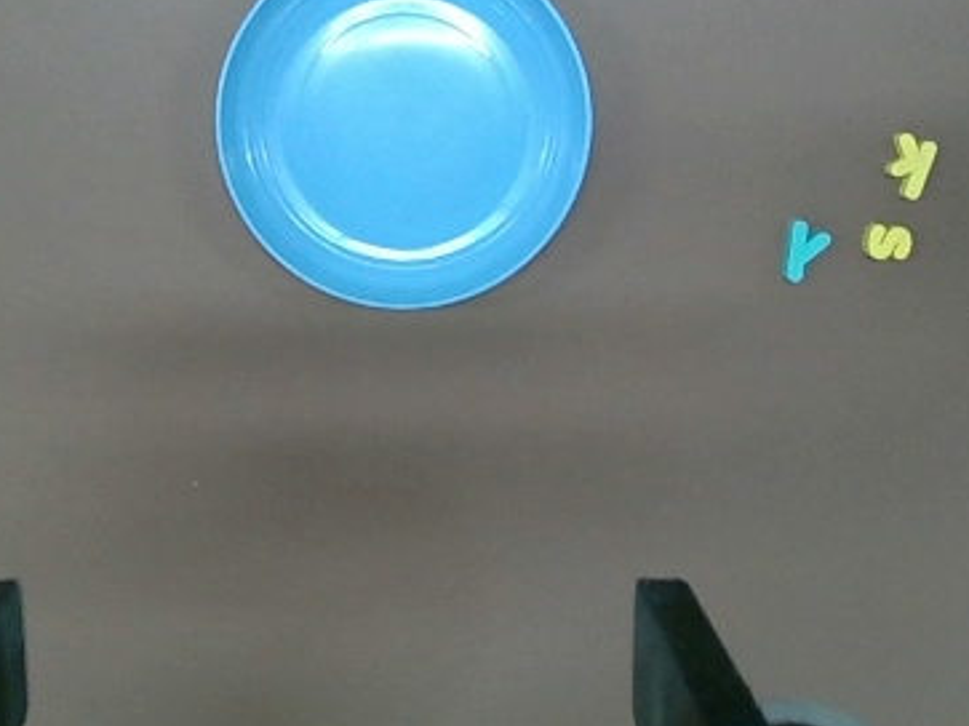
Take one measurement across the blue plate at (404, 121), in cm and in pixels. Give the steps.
Actual span: about 19.9 cm
Edges: (214, 122), (593, 122)
Span in pixels = 593 - 214 = 379 px
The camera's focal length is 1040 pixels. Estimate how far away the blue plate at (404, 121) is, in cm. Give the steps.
Depth = focal length * actual span / span in pixels = 1040 * 19.9 / 379 = 54.6 cm
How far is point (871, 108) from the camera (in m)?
0.568
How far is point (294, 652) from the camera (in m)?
0.607
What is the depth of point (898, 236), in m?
0.575
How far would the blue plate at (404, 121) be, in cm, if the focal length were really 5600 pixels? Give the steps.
Depth = focal length * actual span / span in pixels = 5600 * 19.9 / 379 = 294.0 cm
